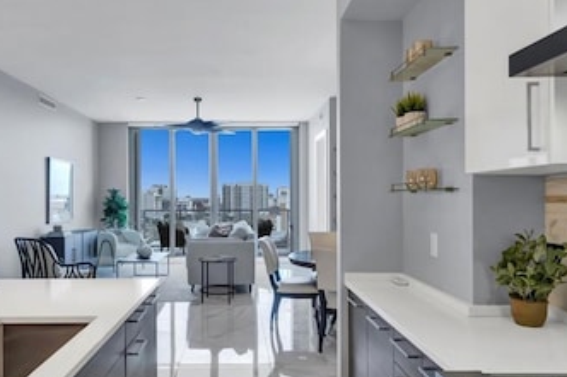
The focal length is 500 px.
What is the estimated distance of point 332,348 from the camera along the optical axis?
4663mm

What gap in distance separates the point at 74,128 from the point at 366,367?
7.84m

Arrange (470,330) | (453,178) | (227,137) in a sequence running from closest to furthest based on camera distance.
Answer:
(470,330)
(453,178)
(227,137)

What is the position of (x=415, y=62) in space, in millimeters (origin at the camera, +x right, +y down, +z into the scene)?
(618, -603, 2458)

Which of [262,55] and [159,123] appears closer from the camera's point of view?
[262,55]

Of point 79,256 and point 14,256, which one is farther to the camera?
point 79,256

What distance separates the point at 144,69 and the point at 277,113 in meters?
3.81

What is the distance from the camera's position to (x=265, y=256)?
546cm

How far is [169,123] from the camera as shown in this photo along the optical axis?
10.7 metres

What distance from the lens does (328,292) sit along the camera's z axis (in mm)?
4609

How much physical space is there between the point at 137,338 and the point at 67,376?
1.07 m

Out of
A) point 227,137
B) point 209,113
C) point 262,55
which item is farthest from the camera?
point 227,137

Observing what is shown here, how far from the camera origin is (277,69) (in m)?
6.05

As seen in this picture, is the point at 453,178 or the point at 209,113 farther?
the point at 209,113

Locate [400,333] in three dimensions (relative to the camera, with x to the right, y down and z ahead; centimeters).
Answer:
(42, 54, 190)

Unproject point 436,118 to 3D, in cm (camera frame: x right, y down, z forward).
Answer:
(74, -35, 257)

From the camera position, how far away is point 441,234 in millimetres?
2437

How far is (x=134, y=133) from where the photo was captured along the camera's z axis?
1080 cm

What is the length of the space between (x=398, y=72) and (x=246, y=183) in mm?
8650

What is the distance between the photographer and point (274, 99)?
26.3 feet

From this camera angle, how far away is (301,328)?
5.36 m

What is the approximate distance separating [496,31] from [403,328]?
1.08 meters

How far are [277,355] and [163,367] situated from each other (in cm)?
102
